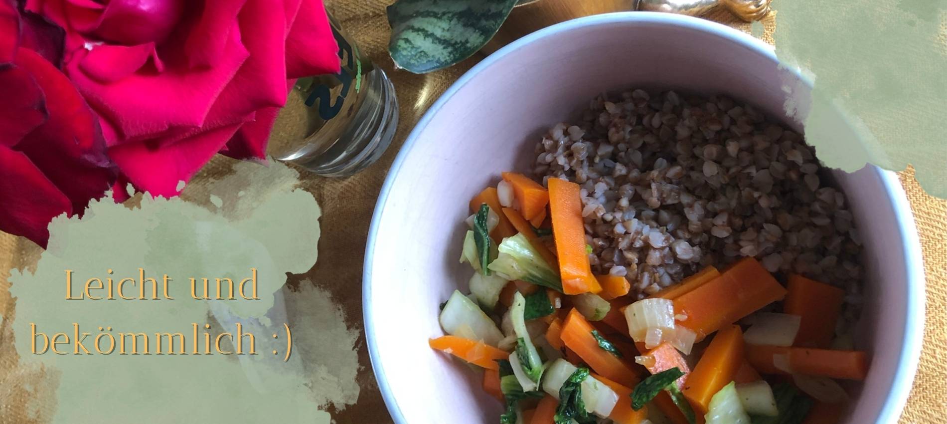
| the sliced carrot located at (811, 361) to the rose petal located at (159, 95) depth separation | 7 centimeters |
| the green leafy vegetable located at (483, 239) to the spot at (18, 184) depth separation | 10 centimeters |
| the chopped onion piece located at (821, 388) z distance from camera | 28 centimeters |
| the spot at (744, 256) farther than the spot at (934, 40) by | 4 centimeters |
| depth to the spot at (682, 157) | 30 centimeters |
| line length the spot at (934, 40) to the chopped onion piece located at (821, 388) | 11 centimeters |
